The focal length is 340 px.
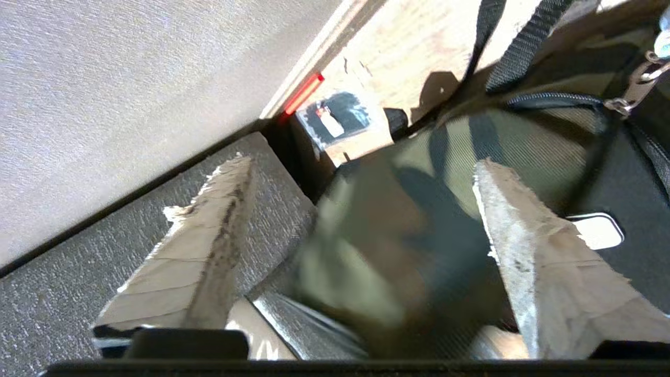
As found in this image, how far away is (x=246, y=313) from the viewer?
0.66 m

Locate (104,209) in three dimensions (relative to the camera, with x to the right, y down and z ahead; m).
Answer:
(-0.387, 0.032, 0.561)

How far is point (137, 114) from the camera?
0.32 meters

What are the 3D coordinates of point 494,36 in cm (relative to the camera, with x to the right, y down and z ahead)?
(17.4, -16.8, 36.4)

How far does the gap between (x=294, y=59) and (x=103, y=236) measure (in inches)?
16.44

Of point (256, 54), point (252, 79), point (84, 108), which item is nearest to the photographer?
point (84, 108)

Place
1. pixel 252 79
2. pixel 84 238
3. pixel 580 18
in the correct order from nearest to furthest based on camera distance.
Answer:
pixel 580 18
pixel 252 79
pixel 84 238

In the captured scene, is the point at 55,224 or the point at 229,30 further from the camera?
the point at 55,224

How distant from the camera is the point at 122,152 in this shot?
38.2 centimetres

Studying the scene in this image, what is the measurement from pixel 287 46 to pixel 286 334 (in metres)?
0.54

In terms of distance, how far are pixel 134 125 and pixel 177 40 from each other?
135mm

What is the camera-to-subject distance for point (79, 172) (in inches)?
13.99

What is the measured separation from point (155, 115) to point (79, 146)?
73 millimetres

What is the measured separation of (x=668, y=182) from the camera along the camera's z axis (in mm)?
179

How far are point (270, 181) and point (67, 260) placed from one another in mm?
352

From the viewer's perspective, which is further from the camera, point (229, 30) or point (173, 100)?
point (173, 100)

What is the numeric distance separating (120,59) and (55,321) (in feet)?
1.58

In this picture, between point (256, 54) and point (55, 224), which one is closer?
point (256, 54)

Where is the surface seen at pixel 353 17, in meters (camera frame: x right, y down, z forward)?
(0.023, -0.218, 0.420)

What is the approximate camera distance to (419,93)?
49.3cm

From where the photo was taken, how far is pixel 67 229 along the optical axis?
53.3 centimetres

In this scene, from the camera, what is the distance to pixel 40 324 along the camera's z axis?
491mm

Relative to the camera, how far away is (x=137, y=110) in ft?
1.01
